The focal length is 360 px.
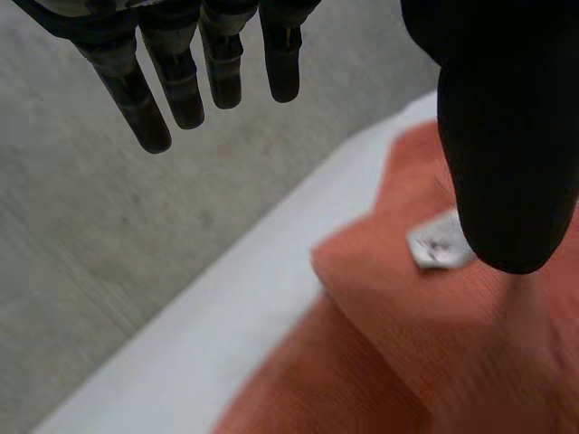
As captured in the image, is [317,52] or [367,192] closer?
[367,192]

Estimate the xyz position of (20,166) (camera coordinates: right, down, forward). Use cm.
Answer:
(-38.7, -7.7, 50.4)

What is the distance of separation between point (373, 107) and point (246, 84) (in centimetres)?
39.0

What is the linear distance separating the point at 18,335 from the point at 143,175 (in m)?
0.288

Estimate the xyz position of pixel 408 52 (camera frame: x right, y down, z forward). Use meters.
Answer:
(0.370, -0.525, 1.107)

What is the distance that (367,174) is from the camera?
0.501 meters

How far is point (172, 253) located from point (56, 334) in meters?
0.199

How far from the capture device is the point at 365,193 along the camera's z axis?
1.422 feet

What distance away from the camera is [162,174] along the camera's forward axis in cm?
61.8

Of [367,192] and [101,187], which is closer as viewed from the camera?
[367,192]

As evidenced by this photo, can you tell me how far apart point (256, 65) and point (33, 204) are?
50.5 centimetres

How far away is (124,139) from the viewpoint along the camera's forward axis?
23.25 inches

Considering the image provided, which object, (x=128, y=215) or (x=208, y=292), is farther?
(x=128, y=215)

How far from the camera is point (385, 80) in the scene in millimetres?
1019

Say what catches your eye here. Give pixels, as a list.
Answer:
- towel [380,363]

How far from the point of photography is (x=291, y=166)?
78.0 cm

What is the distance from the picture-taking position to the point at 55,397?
487 mm

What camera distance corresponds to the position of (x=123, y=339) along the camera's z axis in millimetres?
545
